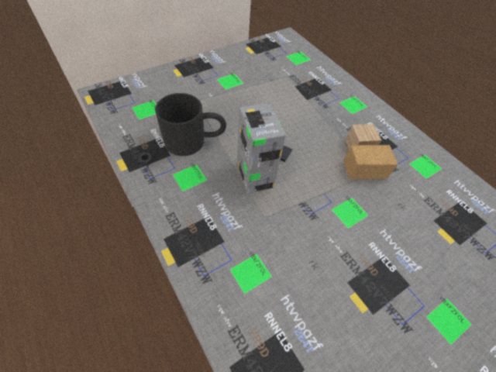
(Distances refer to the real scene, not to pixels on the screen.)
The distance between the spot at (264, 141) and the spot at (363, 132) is 21.6 cm.
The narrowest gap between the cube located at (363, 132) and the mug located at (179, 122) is 21.4 cm.
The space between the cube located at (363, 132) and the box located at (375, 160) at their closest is 0.9 cm.
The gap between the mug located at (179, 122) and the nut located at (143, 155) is 2.8 cm.
